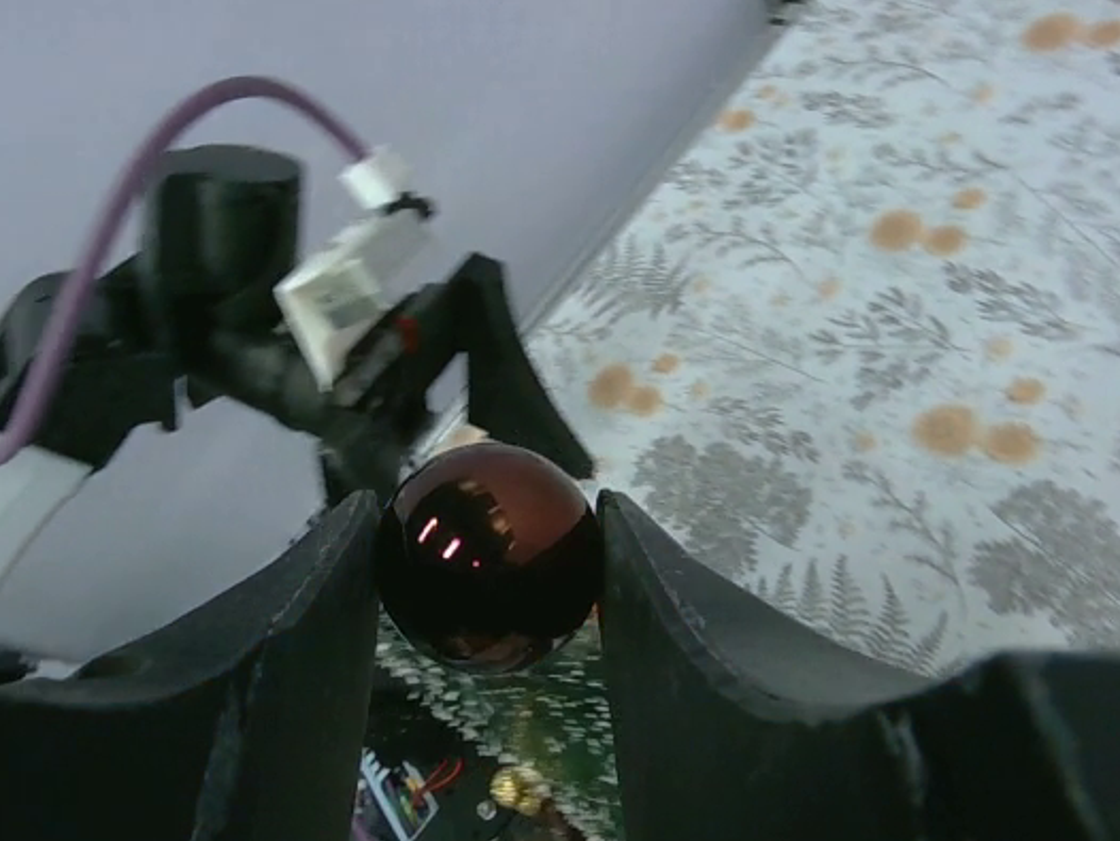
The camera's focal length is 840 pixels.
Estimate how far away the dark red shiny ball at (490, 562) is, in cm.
13.0
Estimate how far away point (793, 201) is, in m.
0.73
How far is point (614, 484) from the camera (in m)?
0.71
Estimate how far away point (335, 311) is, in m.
0.32
